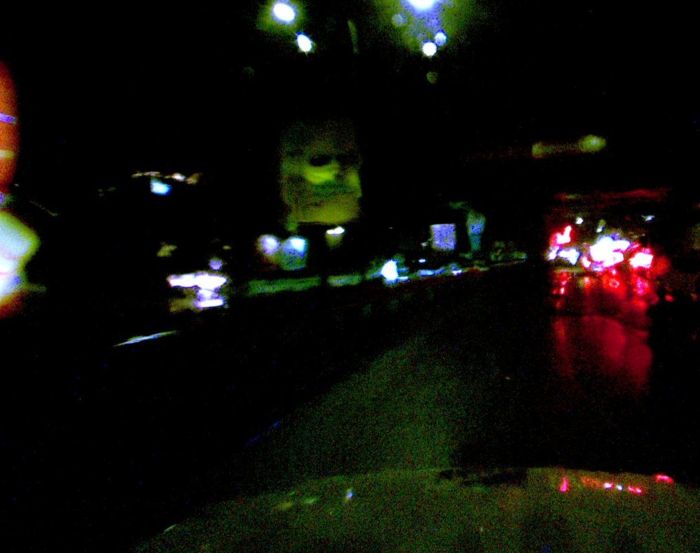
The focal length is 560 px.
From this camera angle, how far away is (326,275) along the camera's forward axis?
55993 mm

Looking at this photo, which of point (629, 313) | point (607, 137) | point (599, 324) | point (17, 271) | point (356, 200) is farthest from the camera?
point (607, 137)

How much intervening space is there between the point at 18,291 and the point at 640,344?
31.0ft

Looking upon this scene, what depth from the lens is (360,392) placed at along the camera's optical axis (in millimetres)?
6750

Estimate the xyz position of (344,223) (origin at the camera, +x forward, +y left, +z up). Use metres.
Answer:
(16.00, -0.01, 1.45)

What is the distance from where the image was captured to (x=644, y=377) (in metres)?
6.65

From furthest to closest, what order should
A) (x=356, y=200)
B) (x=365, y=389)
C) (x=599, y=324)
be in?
(x=356, y=200), (x=599, y=324), (x=365, y=389)

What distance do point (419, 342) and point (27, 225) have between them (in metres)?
6.02

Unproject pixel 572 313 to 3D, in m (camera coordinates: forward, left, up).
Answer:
(14.31, -6.08, -1.02)

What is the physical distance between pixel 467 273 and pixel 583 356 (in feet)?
68.7

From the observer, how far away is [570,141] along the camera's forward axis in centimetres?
2832

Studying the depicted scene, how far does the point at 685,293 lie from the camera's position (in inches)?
549

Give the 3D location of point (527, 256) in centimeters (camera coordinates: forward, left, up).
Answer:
(5044, -1690, 185)

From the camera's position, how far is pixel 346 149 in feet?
52.0

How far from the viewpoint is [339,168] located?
628 inches

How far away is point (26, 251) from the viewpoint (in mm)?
8749

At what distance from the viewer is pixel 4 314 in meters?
8.49

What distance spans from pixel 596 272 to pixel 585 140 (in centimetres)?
1146

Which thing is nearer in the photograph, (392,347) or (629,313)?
(392,347)

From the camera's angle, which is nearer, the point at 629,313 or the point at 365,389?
the point at 365,389

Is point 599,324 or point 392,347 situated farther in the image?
point 599,324

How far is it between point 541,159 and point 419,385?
84.3ft

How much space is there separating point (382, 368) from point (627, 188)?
26.0 meters
